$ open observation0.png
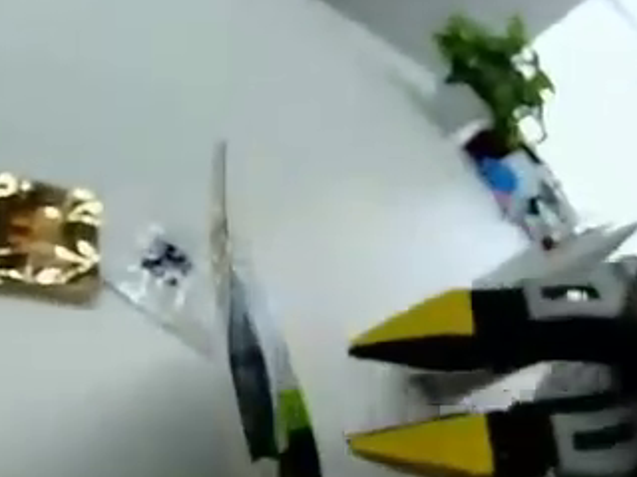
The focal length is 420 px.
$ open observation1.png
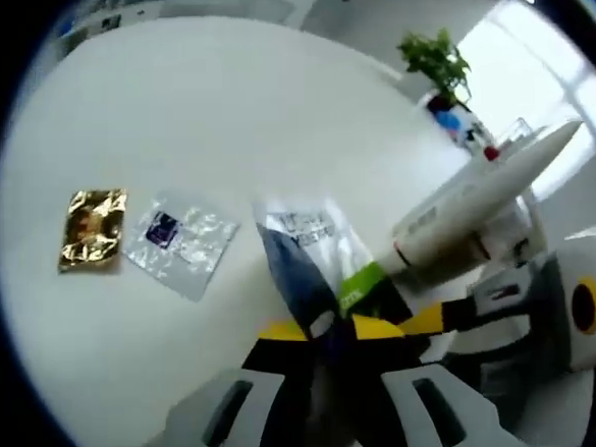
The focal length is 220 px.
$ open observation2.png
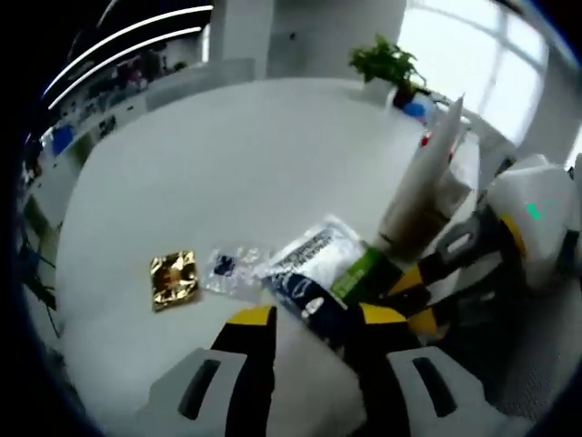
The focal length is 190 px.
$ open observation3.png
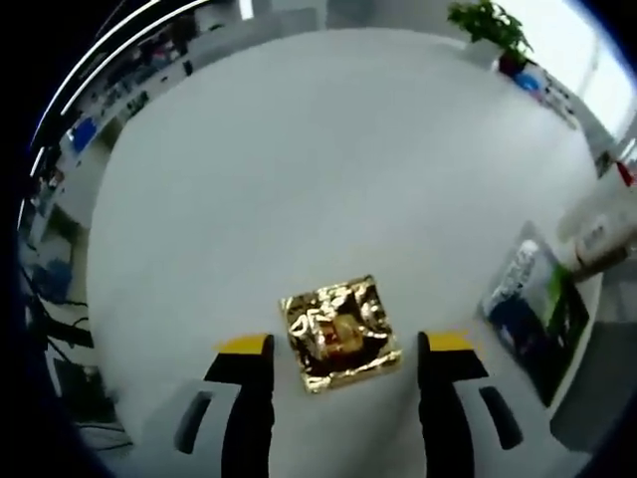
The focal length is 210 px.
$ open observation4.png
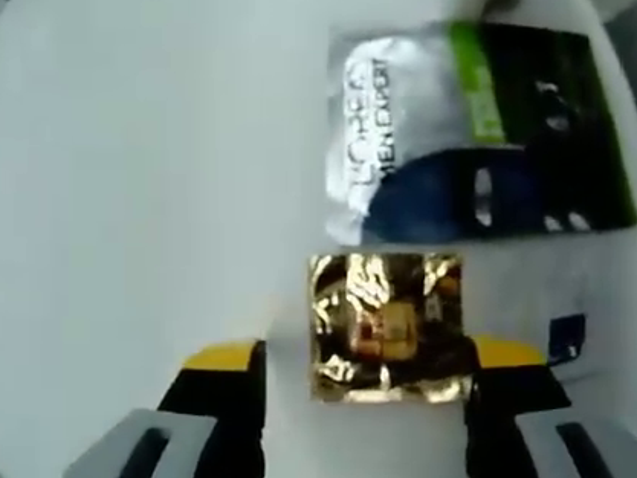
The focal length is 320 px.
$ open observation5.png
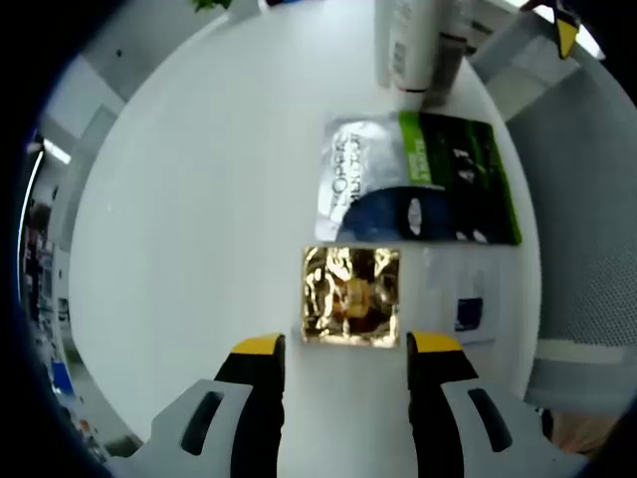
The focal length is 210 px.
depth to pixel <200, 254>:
15 centimetres
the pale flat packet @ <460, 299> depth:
12 centimetres
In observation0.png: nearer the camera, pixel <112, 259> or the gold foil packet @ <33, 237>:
the gold foil packet @ <33, 237>
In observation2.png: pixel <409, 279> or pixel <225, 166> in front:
pixel <409, 279>
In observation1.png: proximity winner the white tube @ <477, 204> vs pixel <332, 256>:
the white tube @ <477, 204>
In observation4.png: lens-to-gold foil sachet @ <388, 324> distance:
13 centimetres
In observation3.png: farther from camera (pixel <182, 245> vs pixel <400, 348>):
pixel <182, 245>
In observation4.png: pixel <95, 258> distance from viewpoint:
16 centimetres
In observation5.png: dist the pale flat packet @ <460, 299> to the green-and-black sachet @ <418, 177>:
9 centimetres
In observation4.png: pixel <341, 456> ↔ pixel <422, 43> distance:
20 centimetres
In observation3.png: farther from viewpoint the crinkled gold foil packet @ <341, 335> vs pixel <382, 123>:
pixel <382, 123>
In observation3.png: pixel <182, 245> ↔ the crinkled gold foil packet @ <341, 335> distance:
15 centimetres
